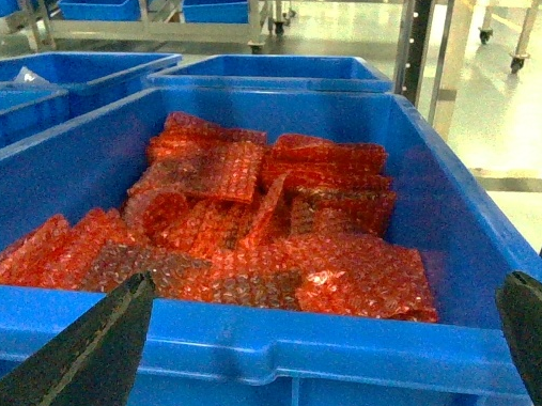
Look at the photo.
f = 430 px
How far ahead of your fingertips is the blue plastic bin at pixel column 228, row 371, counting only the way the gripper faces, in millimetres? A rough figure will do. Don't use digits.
Eighteen millimetres
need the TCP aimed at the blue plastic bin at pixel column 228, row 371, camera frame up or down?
Down
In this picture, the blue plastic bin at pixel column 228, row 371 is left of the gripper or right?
Left
